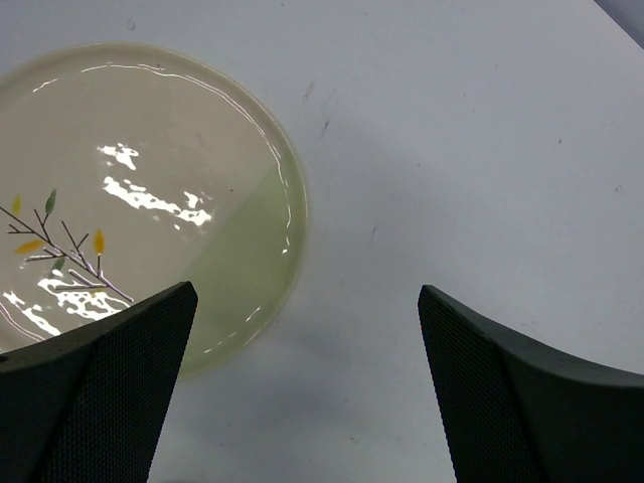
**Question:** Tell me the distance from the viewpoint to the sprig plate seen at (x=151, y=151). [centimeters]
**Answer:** 25.3 centimeters

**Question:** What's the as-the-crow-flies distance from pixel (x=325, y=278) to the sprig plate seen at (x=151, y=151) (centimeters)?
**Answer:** 14.4 centimeters

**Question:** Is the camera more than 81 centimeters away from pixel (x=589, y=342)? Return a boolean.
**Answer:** False

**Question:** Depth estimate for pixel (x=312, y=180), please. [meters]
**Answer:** 0.285 meters

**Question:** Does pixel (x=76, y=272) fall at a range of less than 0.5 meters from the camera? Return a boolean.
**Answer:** True

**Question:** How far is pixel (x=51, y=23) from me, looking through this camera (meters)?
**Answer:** 0.239 meters

